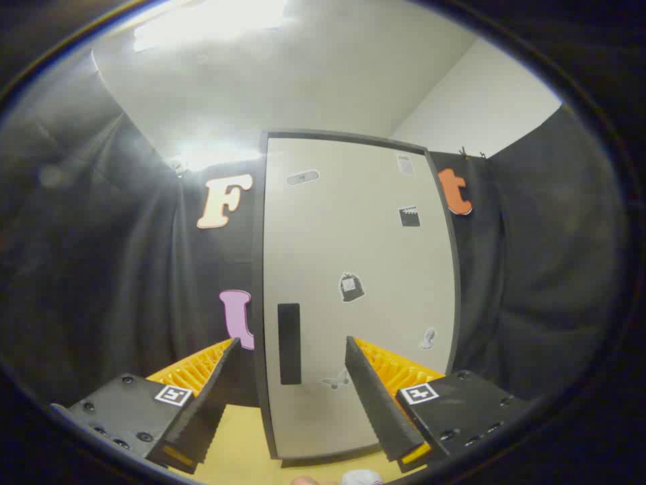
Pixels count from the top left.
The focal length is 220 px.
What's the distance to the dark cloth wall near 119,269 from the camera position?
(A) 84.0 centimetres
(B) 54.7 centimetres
(B) 54.7 centimetres
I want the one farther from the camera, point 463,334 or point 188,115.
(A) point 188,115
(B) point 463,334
(A) point 188,115
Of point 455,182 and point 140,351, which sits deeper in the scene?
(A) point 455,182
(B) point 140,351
(A) point 455,182
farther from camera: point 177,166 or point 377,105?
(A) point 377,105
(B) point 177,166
(A) point 377,105
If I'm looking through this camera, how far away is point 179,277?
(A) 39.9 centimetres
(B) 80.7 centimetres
(B) 80.7 centimetres
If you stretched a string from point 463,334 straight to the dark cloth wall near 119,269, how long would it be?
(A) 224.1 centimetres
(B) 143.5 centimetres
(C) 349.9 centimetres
(B) 143.5 centimetres
